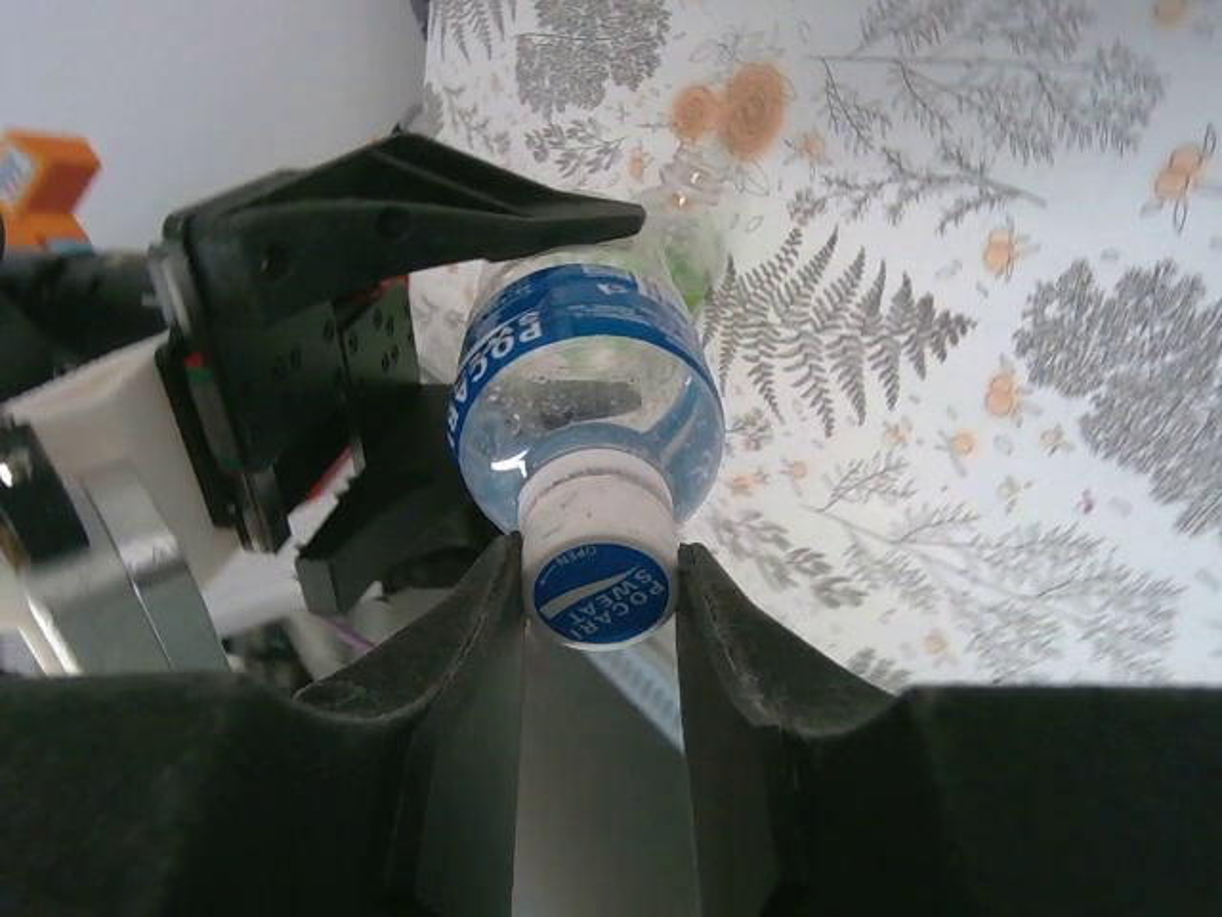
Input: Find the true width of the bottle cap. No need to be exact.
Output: roughly 1 in
